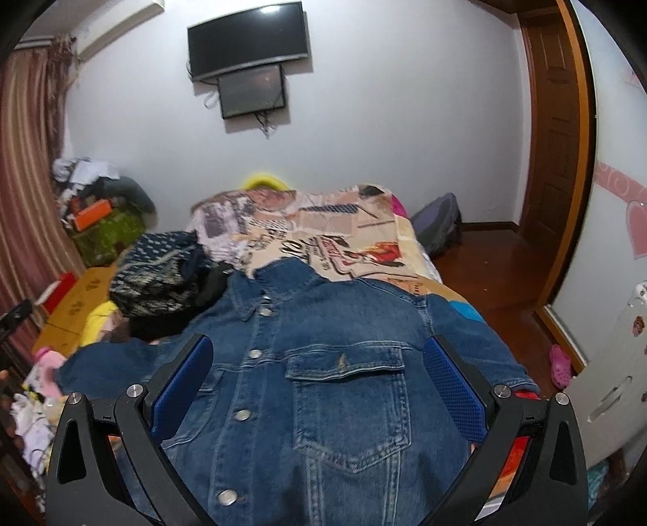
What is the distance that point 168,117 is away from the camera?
3.892ft

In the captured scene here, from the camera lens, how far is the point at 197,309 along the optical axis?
0.448 meters

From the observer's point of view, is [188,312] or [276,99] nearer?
[188,312]

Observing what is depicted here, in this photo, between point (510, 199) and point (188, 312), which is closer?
point (188, 312)

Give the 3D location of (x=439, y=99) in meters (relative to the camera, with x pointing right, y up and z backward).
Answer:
(0.808, 1.103, -1.202)

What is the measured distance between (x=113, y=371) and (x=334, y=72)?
1.652 m

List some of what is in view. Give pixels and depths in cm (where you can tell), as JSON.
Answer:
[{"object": "printed cover", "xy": [324, 227], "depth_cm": 76.7}, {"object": "door", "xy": [554, 121]}, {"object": "blue denim jacket", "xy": [324, 384], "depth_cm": 24.1}]

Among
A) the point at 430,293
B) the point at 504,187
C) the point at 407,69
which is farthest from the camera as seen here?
the point at 504,187

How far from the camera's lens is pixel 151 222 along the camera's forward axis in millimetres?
1580

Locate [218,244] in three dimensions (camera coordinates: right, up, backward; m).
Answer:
(-0.281, 0.069, -0.681)

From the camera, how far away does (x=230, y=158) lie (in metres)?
1.403

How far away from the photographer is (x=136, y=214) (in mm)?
1456

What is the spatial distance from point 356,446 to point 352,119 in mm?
1561

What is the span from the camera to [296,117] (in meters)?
1.289

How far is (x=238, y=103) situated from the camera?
115.1 cm

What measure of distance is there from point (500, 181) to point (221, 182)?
6.925ft

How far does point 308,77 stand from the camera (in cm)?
114.7

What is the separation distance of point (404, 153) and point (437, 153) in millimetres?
254
